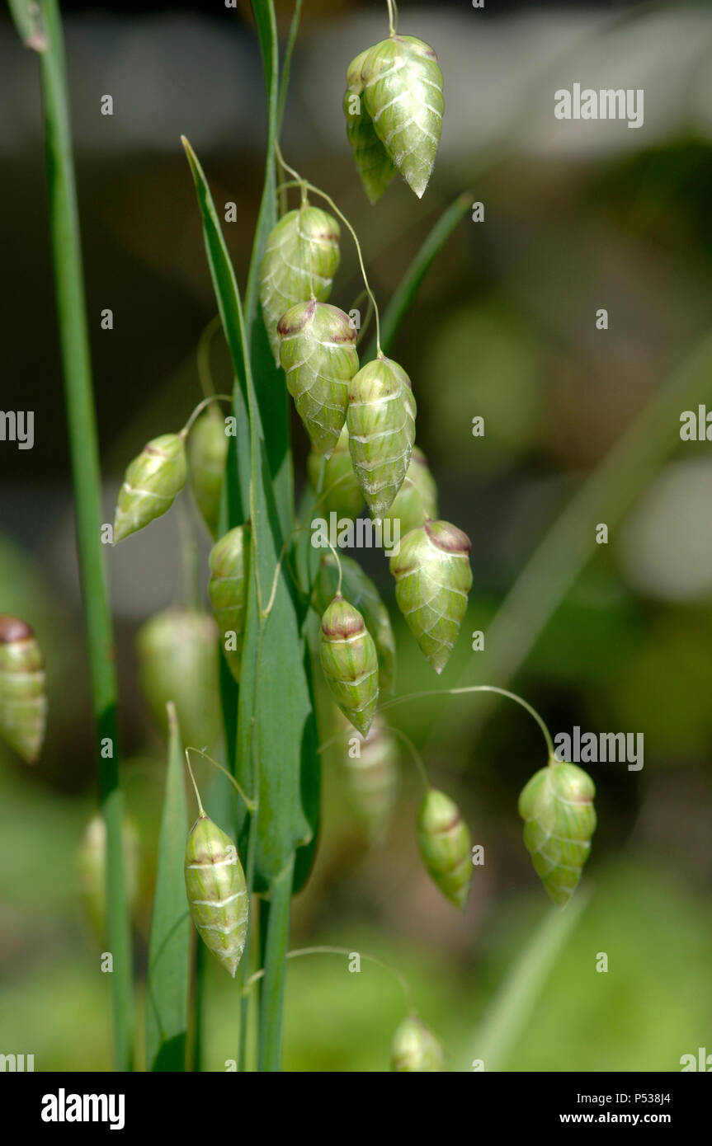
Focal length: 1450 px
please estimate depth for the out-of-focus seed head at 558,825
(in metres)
0.15
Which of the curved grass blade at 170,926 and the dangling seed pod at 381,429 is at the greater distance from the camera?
curved grass blade
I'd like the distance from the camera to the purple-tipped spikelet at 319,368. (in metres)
0.13
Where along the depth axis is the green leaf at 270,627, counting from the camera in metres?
0.14
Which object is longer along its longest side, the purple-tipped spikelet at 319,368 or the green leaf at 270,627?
green leaf
